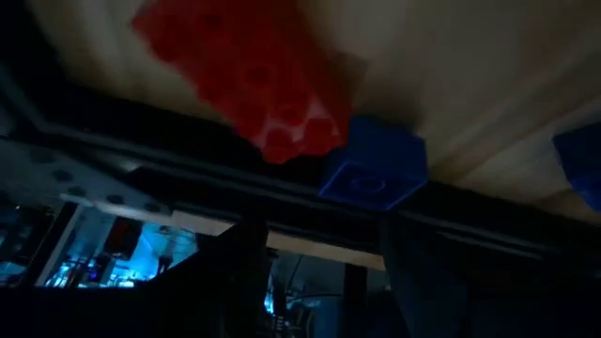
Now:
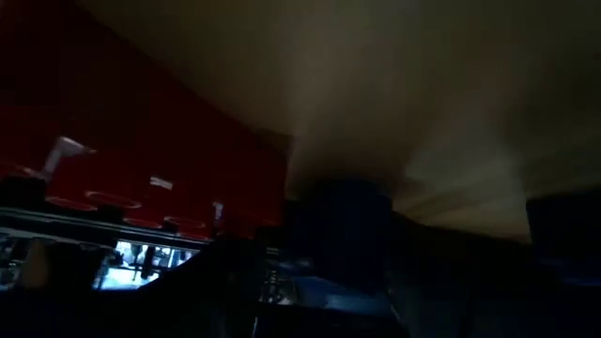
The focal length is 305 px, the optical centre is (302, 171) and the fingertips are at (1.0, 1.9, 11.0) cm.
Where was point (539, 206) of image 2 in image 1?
[571, 139]
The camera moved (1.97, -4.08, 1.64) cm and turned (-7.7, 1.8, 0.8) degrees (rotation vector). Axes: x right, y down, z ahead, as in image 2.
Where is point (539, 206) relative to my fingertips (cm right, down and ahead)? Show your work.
Same point in image 1: (571, 139)
Lens distortion: small
Without the rotation = (571, 139) rotated by (7.7, -1.8, -0.8) degrees = (560, 94)
Parallax in y = 94 - 206 = -112 px
Pixels from centre = 94 - 171 = -77 px
Depth = (focal length · move down - pixels from centre · move ahead) / parallax = (305 · (-4.08) - (-77) · 1.64) / (-112) = (-1244.4 - (-126.28)) / (-112) = -1118.12 / (-112) = 10.0 cm
Right of the camera = (x - centre x) · depth / focal length = (539 - 302) · 10.0 / 305 = 7.8 cm
Down from the camera = (y - centre y) · depth / focal length = (206 - 171) · 10.0 / 305 = 1.1 cm
From the fingertips = (right, down, depth) - fingertips = (7.8, 1.1, 10.0) - (1.0, 1.9, 11.0) = (6.8, -0.8, -1.0) cm
Between the fingers? no
